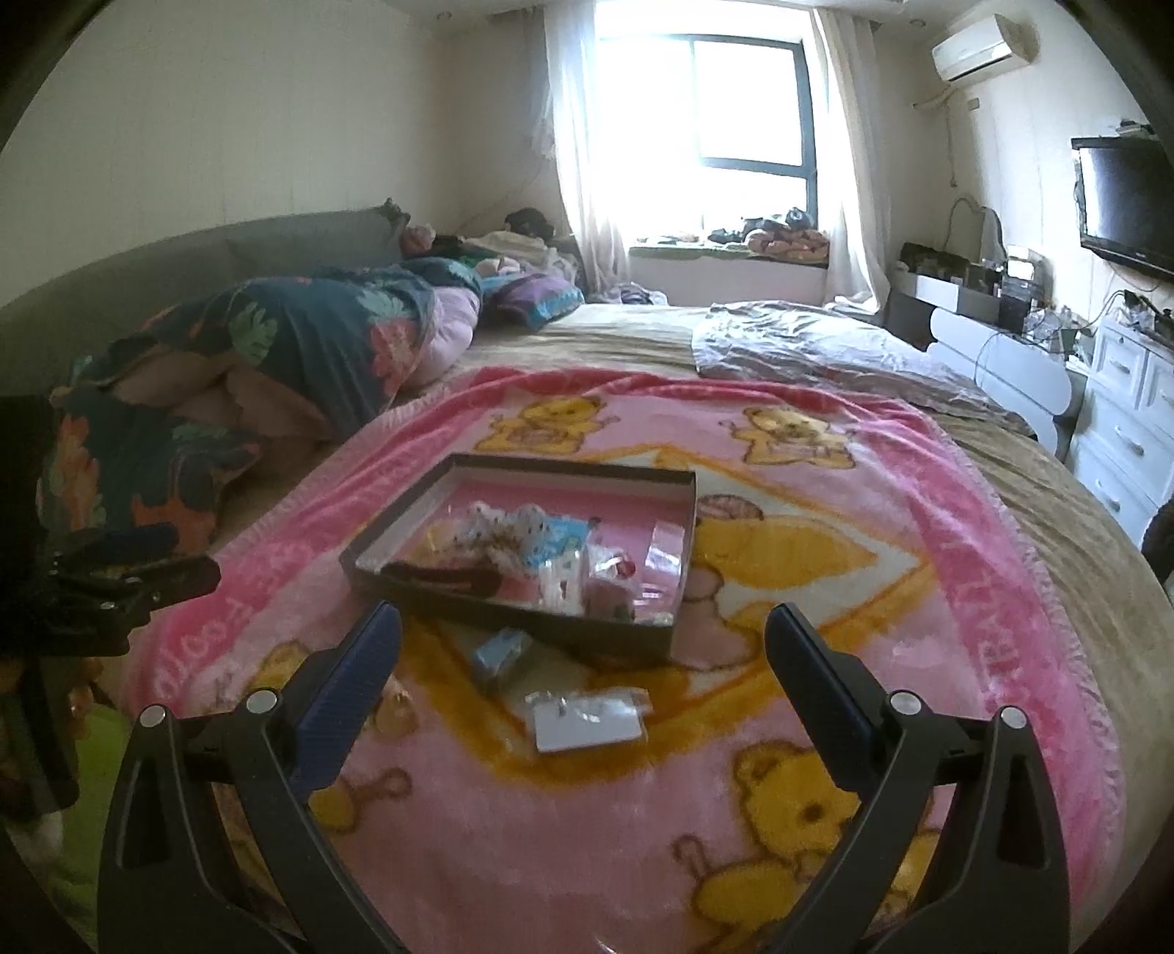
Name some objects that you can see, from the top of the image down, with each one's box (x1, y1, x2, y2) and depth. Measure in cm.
- purple pillow: [483, 272, 584, 329], 143.0 cm
- pink blanket: [125, 369, 1123, 954], 44.6 cm
- blue packet: [522, 515, 597, 570], 44.6 cm
- small blue packet: [470, 628, 533, 695], 28.4 cm
- white plastic packet: [526, 688, 652, 754], 25.5 cm

